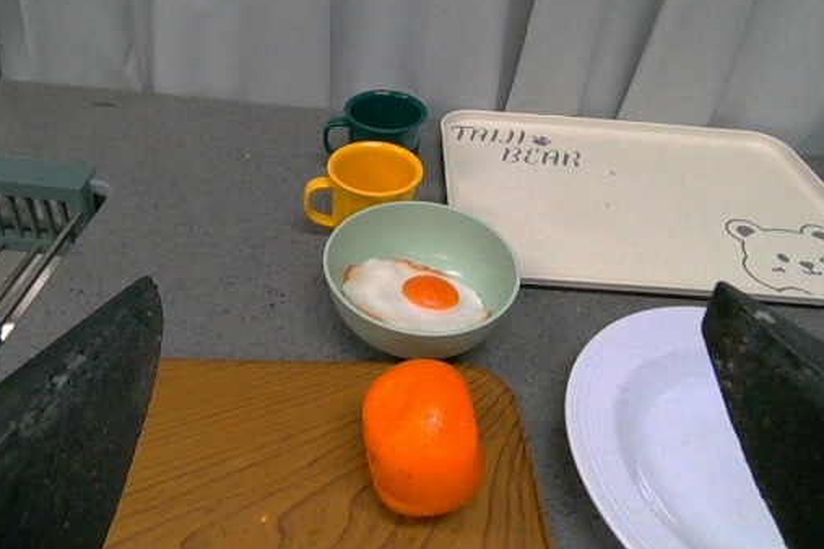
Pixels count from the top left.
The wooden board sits 13.9 in from the camera.
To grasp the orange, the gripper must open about 2.2 in.
